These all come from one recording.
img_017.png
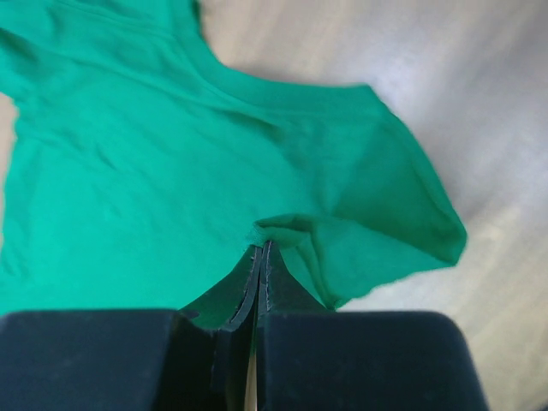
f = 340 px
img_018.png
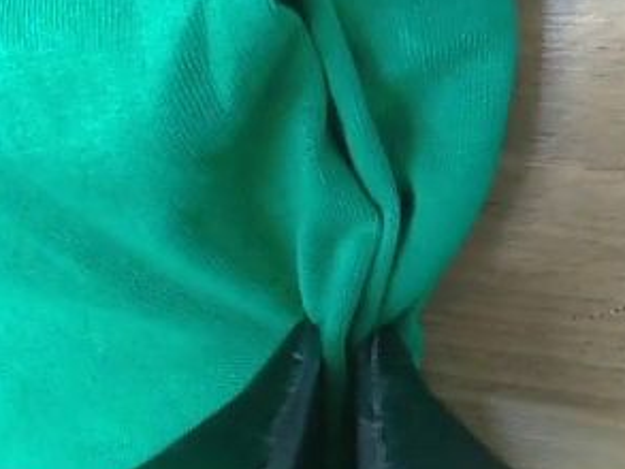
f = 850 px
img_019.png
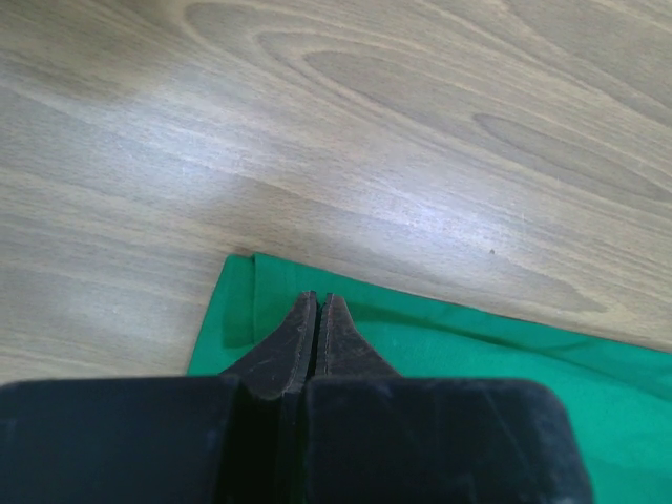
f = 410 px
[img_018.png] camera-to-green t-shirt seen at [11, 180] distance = 6 inches
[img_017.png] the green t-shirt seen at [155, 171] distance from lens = 13 inches
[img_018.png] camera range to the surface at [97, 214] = 6 inches
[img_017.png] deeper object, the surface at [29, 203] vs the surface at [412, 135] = the surface at [29, 203]
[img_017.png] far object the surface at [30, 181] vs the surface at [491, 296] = the surface at [30, 181]
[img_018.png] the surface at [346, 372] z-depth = 5 inches
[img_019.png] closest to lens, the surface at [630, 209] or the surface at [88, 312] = the surface at [88, 312]
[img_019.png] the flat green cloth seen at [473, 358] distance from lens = 9 inches
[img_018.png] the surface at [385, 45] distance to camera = 5 inches
